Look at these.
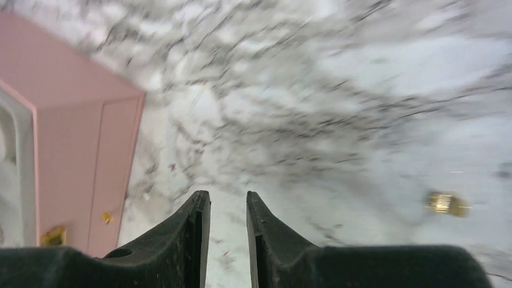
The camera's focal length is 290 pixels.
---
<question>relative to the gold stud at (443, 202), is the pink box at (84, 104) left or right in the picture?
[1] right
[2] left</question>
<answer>[2]</answer>
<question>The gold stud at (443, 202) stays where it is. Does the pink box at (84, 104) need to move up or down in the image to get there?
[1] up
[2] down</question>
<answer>[2]</answer>
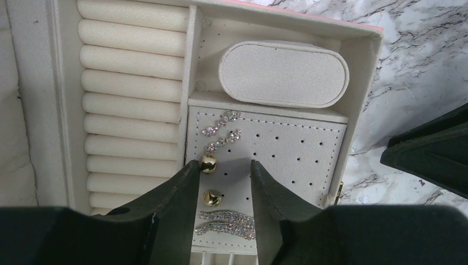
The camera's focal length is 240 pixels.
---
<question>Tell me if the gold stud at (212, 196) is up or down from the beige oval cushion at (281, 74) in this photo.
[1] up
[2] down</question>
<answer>[2]</answer>
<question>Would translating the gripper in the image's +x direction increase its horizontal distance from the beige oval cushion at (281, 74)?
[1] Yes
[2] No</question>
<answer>[2]</answer>
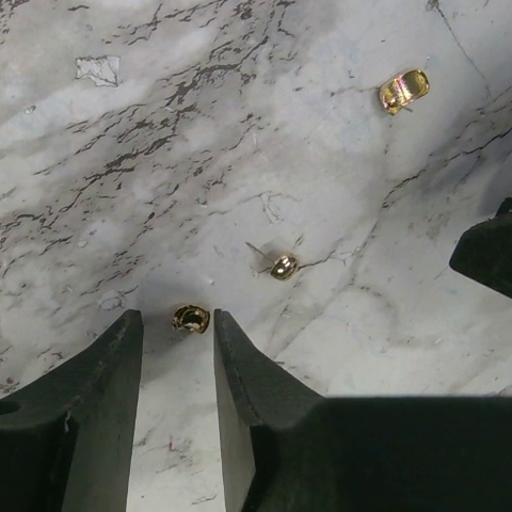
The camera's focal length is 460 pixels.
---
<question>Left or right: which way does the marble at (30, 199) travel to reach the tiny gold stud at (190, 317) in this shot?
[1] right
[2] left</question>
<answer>[1]</answer>
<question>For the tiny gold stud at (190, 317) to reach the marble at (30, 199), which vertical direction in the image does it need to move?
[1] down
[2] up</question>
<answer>[2]</answer>
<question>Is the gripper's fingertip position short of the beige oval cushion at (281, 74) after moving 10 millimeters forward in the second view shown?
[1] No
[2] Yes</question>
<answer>[2]</answer>
